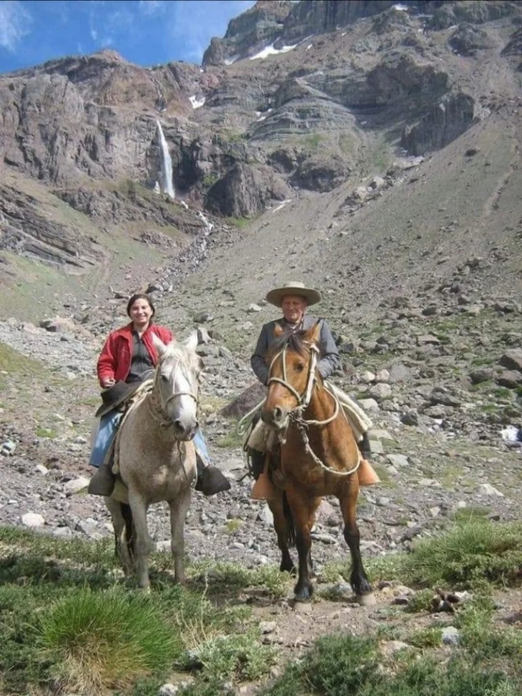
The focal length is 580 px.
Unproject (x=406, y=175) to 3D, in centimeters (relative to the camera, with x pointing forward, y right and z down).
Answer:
(7056, 1755, -2091)

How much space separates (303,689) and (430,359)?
63.5 ft

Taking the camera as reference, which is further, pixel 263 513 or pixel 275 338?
pixel 263 513

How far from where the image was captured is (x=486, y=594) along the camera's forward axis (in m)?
5.37

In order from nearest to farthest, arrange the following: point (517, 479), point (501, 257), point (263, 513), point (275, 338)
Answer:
1. point (275, 338)
2. point (263, 513)
3. point (517, 479)
4. point (501, 257)

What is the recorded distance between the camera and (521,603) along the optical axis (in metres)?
5.16

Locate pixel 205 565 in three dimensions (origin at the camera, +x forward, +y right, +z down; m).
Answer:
(7.18, -0.69, 2.68)

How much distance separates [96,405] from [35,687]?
13384 mm

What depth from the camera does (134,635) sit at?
4453 mm

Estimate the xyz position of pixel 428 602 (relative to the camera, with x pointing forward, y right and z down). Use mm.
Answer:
(5371, 1540, 2342)

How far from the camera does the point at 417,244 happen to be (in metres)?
45.6

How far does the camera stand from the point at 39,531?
8.73m

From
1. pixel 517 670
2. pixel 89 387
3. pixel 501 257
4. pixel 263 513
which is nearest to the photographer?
pixel 517 670

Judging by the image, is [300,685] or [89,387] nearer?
[300,685]

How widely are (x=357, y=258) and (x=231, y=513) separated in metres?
39.6

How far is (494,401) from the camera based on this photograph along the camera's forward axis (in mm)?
17656

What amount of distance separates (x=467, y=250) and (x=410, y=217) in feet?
36.5

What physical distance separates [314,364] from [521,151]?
5855 cm

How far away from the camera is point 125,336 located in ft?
22.1

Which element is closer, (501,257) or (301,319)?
(301,319)

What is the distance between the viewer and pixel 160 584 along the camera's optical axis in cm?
588

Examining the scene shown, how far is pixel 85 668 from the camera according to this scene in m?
4.13

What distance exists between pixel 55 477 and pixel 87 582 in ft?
20.0
